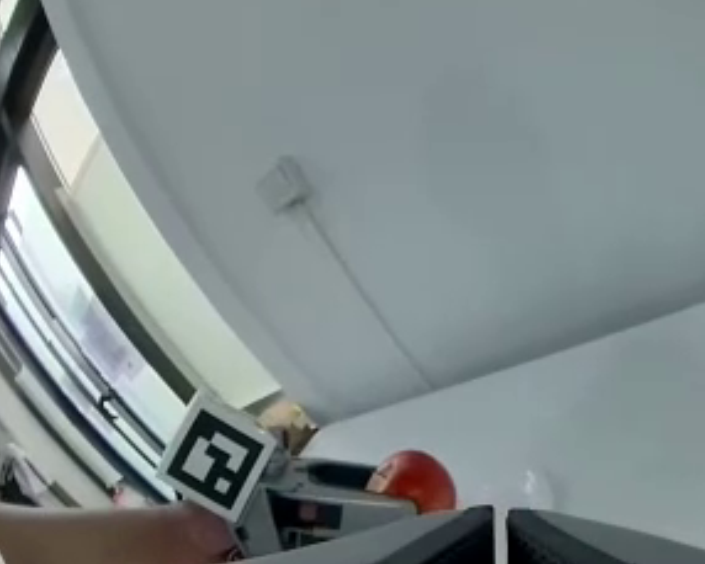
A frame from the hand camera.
**Question:** Of the spot at x=447, y=326 and the red apple @ x=420, y=481, which has the smaller depth?
a. the spot at x=447, y=326
b. the red apple @ x=420, y=481
**Answer:** b

**Question:** Of the spot at x=619, y=447 and the spot at x=486, y=412, which has the smaller depth?
a. the spot at x=486, y=412
b. the spot at x=619, y=447
**Answer:** b

**Question:** Of the spot at x=437, y=358 and the spot at x=642, y=299, which has the smaller depth?
a. the spot at x=642, y=299
b. the spot at x=437, y=358
**Answer:** a

**Question:** Measure the straight-line distance from the spot at x=447, y=326 to the red apple @ x=420, y=481.
a. 291 mm
b. 800 mm
c. 483 mm
**Answer:** c

**Question:** Estimate how far from the lens the spot at x=536, y=321 is.
a. 379 mm
b. 638 mm
**Answer:** b

**Question:** how far is it the spot at x=486, y=412 to the spot at x=619, y=447
a. 241 mm
b. 124 mm
c. 64 mm
**Answer:** a

**Question:** How far away from the viewer does the spot at x=437, y=70 sit?
a. 1162 mm
b. 559 mm
**Answer:** b

